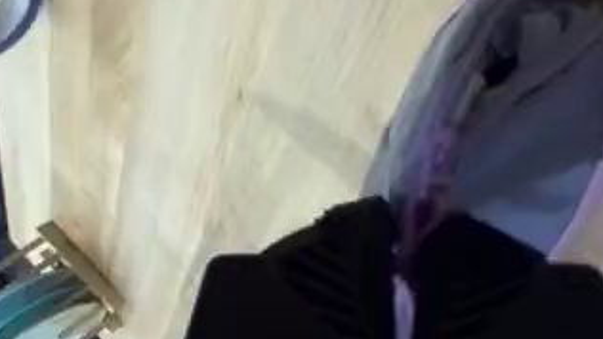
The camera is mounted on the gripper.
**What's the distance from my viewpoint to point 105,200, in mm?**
660 mm

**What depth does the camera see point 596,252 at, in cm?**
28.6 cm

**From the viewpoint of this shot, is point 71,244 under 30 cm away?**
no

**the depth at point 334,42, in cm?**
33.3 cm

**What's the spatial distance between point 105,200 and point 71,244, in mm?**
171 mm

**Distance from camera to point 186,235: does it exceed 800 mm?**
no

